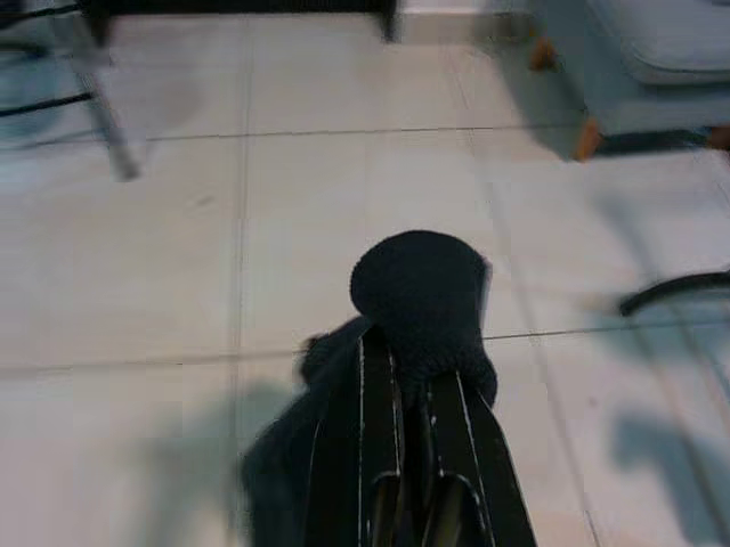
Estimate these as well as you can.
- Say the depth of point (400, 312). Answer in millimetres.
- Roughly 93 millimetres.
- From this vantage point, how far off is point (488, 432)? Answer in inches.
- That's 3 inches.
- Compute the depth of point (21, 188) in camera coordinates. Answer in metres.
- Point (21, 188) sits about 1.00 metres away.
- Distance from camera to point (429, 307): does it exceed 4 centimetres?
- Yes.
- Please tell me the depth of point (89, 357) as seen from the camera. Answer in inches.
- It's roughly 33 inches from the lens.
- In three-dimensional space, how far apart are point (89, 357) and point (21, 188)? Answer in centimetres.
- 45 centimetres
